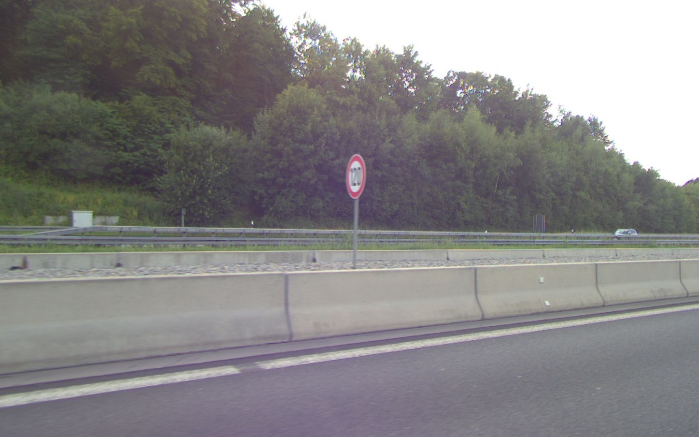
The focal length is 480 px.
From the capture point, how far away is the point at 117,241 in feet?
64.7

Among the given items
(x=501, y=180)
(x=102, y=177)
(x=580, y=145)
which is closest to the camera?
(x=102, y=177)

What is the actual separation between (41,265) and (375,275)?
4829 millimetres

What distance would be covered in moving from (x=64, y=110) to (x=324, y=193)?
22.2m

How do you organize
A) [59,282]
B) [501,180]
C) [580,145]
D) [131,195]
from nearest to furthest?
1. [59,282]
2. [131,195]
3. [501,180]
4. [580,145]

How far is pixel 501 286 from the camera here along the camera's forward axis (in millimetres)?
8500

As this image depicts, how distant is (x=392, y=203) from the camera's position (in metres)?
47.5

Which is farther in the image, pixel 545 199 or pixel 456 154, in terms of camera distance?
pixel 545 199

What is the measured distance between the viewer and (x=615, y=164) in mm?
76048

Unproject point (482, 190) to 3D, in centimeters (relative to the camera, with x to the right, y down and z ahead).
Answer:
(1628, -324, 5863)

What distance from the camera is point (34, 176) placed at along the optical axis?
3793 cm

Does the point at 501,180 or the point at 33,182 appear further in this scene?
the point at 501,180

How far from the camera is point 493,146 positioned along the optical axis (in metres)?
58.9

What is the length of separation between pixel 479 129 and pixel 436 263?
48.2m

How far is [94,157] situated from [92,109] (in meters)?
3.92

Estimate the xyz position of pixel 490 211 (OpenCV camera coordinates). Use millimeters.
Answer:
(16823, -749, 56956)

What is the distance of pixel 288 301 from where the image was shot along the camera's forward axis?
20.7 feet

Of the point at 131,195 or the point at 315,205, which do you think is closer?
the point at 131,195

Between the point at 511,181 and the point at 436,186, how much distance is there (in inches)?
474

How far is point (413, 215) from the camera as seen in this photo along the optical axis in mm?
50298

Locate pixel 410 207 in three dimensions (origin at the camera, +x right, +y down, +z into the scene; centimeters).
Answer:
(641, -107, 4957)

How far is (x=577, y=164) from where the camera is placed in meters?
68.8

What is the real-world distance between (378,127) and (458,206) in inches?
540
